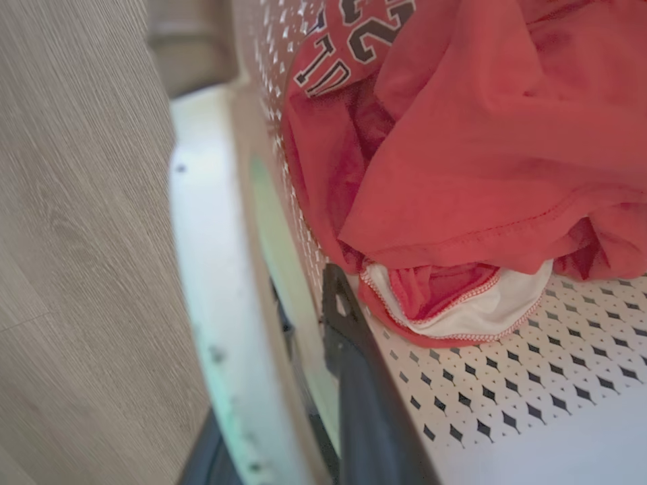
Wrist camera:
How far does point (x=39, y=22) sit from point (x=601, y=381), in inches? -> 19.3
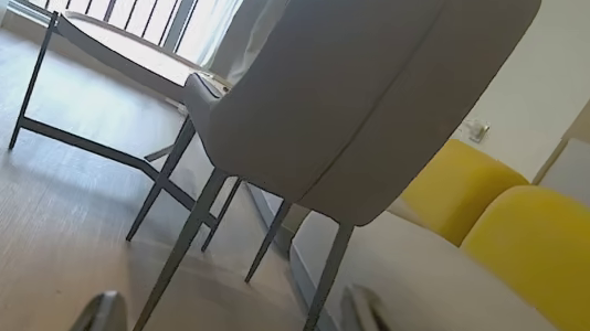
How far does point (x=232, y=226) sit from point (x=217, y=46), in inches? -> 70.5
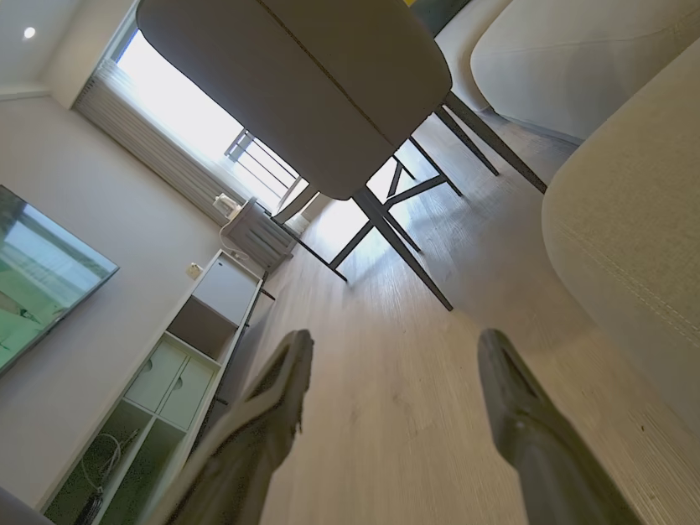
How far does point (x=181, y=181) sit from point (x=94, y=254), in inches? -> 59.3
